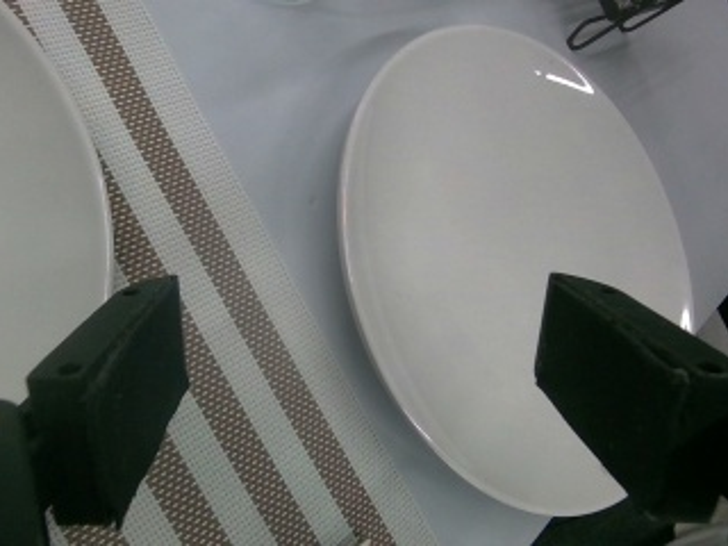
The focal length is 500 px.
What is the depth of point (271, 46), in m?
0.190
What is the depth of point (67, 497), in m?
0.065
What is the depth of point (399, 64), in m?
0.187
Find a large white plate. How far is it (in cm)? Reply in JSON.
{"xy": [503, 187], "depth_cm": 22.4}
